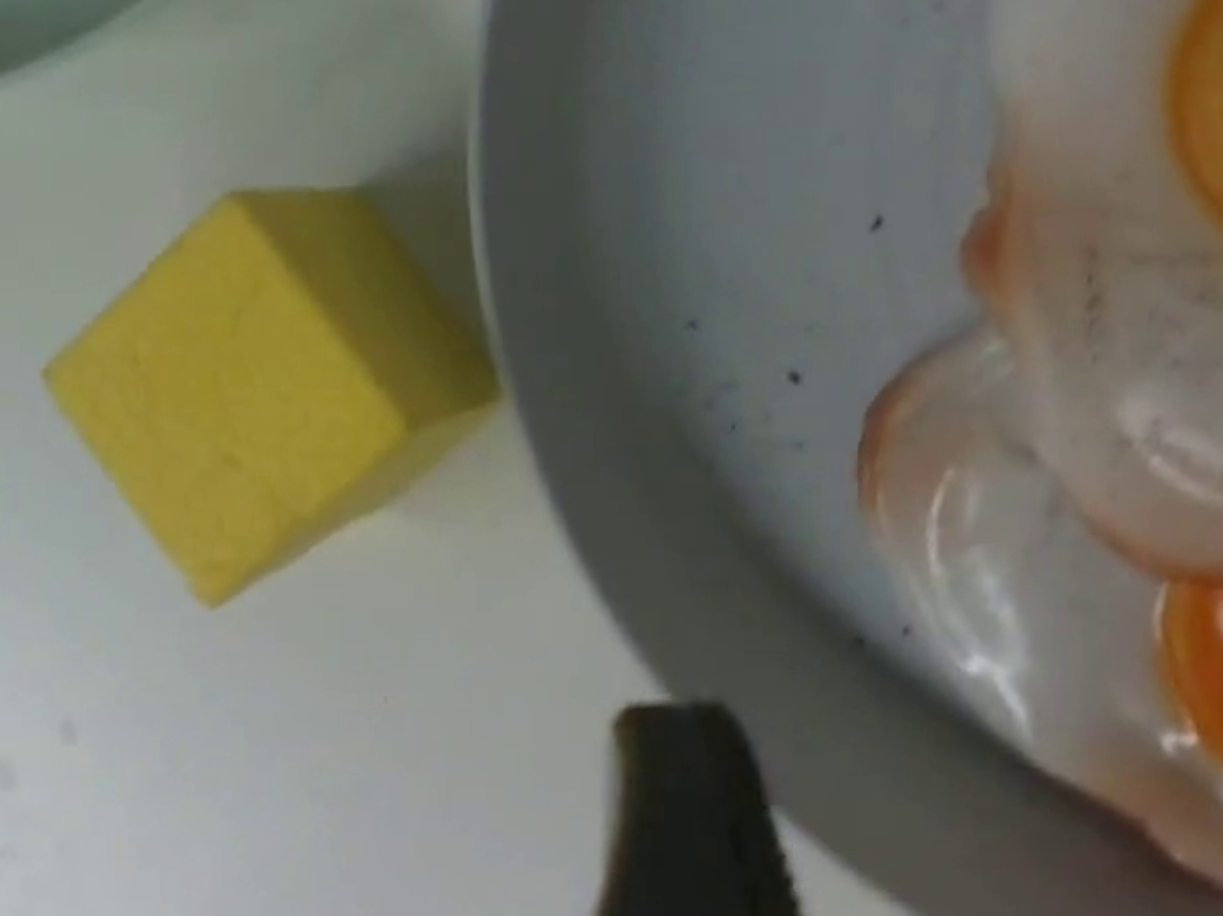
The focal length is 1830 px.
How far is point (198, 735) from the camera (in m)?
0.255
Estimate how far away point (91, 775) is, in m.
0.263
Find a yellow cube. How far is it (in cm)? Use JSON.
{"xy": [277, 382], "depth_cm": 20.3}
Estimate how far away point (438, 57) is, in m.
0.229
